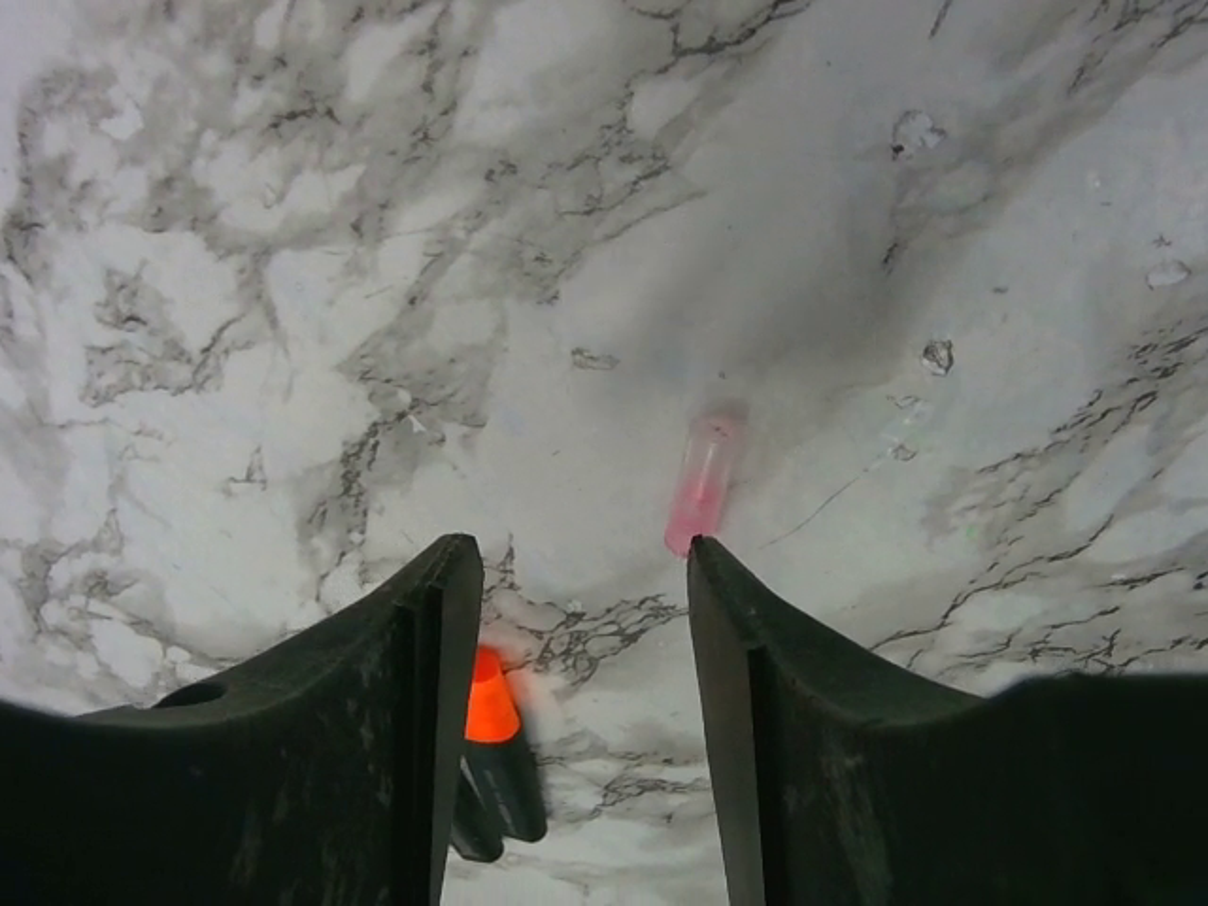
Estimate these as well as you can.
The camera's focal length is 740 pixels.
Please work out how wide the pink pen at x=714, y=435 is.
0.013 metres
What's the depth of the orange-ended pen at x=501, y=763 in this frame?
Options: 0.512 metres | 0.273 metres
0.273 metres
